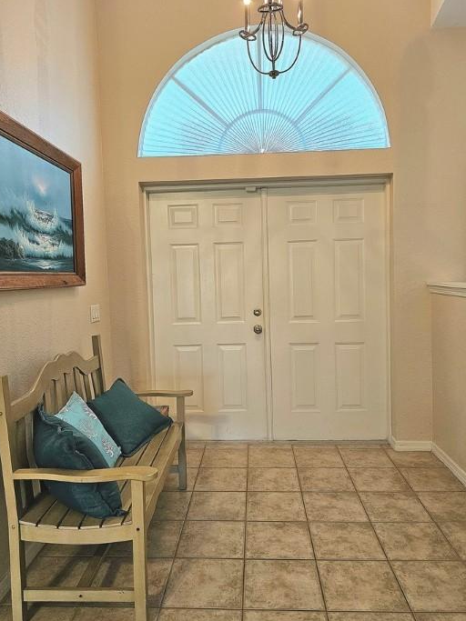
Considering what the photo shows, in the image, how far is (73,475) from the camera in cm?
171

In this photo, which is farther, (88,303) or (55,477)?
(88,303)

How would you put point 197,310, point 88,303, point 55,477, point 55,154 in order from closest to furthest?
point 55,477 → point 55,154 → point 88,303 → point 197,310

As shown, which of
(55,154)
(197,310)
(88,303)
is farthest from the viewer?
(197,310)

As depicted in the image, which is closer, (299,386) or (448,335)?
(448,335)

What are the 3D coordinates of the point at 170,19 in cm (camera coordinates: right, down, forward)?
(-47, -218, 329)

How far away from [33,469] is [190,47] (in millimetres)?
3051

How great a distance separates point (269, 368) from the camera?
3.61m

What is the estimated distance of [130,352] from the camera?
353 centimetres

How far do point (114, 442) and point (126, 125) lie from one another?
2348mm

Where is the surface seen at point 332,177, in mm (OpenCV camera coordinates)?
(756, -1008, 3362)

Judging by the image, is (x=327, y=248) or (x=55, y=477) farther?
(x=327, y=248)

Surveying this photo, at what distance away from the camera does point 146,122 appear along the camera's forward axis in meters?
3.42

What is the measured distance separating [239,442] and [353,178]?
2.27 m

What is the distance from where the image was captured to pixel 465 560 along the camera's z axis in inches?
83.5

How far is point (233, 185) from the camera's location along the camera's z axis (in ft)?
11.4

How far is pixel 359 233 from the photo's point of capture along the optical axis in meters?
3.48

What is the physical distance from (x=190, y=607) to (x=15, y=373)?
1264 millimetres

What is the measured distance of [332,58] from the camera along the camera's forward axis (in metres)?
3.32

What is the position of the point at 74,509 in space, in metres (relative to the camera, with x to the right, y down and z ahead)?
(-0.65, 0.81, 1.82)

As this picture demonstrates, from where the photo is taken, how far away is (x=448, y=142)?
10.6 ft

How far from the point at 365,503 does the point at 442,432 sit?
950mm

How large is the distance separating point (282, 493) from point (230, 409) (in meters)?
0.98
